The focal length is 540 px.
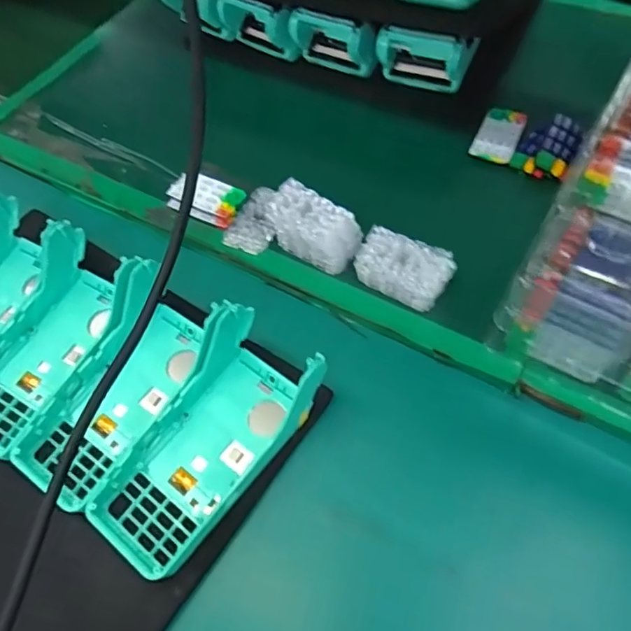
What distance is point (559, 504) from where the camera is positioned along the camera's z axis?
0.445 metres

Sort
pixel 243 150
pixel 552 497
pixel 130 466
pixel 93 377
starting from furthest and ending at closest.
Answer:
1. pixel 243 150
2. pixel 552 497
3. pixel 93 377
4. pixel 130 466

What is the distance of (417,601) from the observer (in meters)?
0.468

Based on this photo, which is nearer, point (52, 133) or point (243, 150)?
point (52, 133)

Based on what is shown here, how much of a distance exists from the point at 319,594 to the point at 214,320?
27.9 cm

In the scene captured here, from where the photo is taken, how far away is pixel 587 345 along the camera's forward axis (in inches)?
14.72

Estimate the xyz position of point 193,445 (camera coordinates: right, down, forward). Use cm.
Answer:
(-8.6, 9.2, 38.1)

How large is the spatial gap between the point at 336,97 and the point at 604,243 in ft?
1.142

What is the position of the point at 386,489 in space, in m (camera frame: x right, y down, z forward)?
(0.067, 0.163, 0.505)

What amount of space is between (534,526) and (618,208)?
0.265 meters

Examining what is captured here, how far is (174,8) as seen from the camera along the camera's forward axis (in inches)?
23.69

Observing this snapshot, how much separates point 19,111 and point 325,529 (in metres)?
0.542

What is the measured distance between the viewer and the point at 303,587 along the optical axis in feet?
1.582

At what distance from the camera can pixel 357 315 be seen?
17.13 inches

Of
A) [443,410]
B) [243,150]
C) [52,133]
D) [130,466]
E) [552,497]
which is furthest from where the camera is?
[243,150]

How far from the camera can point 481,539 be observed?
1.538ft

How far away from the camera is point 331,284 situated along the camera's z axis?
0.446m

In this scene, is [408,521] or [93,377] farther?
[408,521]

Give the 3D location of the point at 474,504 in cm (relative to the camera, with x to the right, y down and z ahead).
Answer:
(14.2, 16.9, 48.1)

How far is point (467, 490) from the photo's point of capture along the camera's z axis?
48.9 cm

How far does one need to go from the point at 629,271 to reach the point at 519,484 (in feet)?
0.660

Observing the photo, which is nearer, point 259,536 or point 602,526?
point 602,526

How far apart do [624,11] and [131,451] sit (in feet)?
2.201
